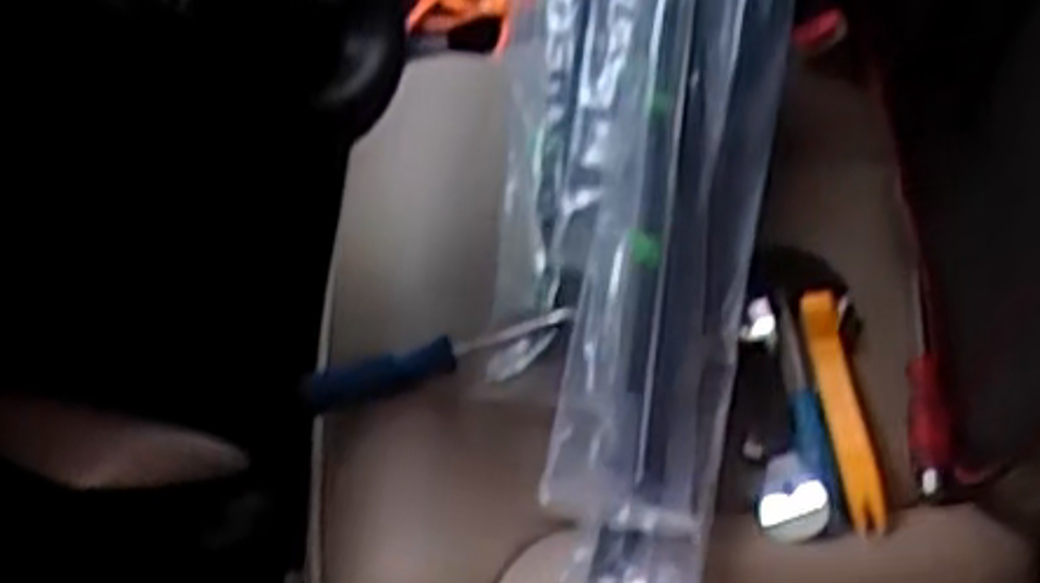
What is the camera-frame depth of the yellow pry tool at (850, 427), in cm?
90.8
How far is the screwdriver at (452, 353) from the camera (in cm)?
86.6
